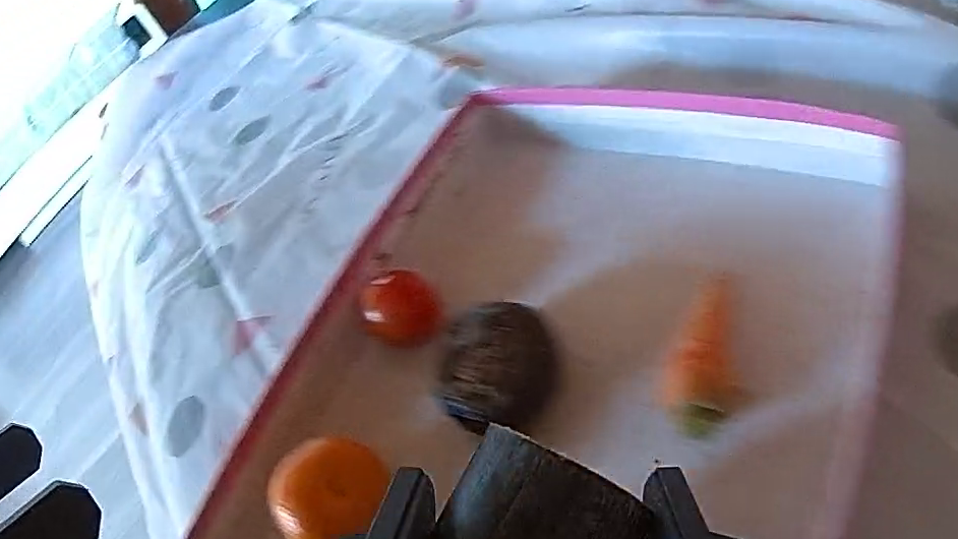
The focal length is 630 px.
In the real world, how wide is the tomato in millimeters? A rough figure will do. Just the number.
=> 32
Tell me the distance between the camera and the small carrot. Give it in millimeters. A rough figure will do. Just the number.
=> 181
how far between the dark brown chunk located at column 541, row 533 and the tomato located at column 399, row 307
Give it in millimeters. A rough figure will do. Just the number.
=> 141
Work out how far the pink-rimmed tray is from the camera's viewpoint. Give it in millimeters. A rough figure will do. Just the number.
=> 249
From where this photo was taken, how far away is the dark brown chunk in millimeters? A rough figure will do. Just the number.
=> 102
